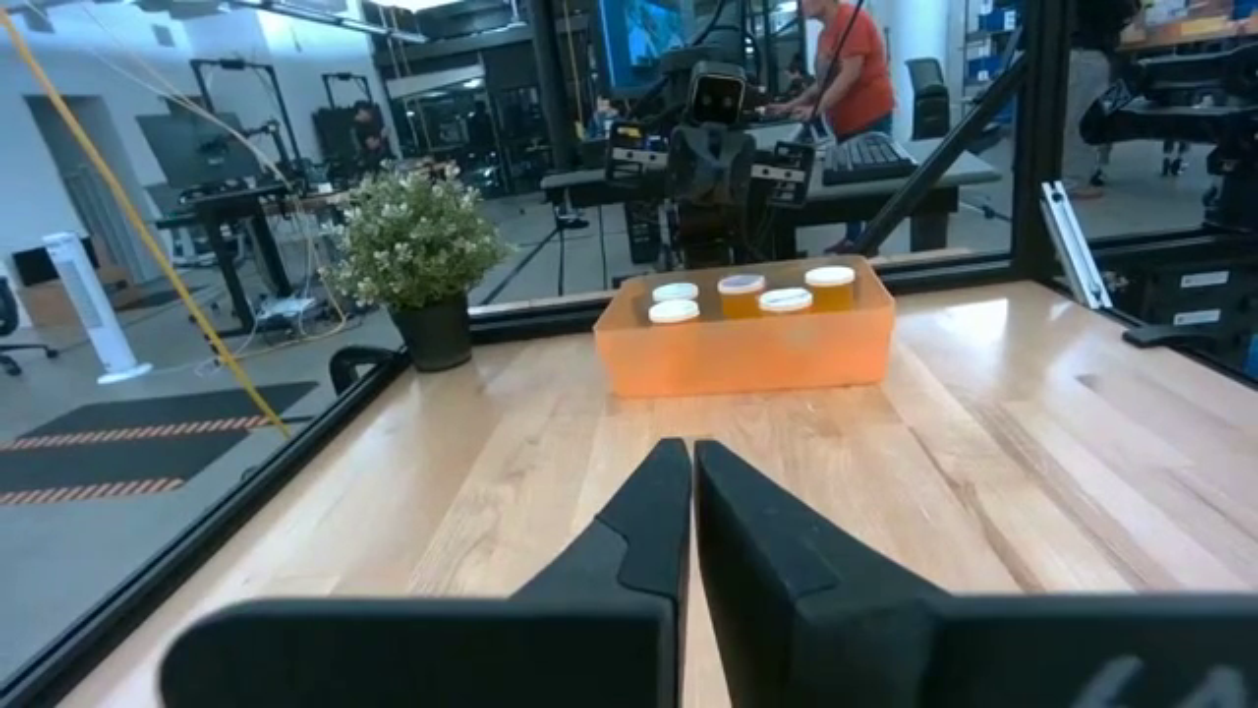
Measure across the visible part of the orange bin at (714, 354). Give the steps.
Real size ~ 24.0 cm
Edges: (596, 337), (893, 317)
Apparent size = sqrt((893 - 596)**2 + (337 - 317)**2) = 298 px
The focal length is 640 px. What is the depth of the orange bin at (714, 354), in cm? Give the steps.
Depth = focal length * real size / apparent size = 640 * 24.0 / 298 = 51.5 cm
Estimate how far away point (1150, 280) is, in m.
0.704
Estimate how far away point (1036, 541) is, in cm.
33.0
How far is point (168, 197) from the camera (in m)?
3.715
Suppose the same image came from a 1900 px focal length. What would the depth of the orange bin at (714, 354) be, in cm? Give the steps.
Depth = focal length * real size / apparent size = 1900 * 24.0 / 298 = 153.0 cm
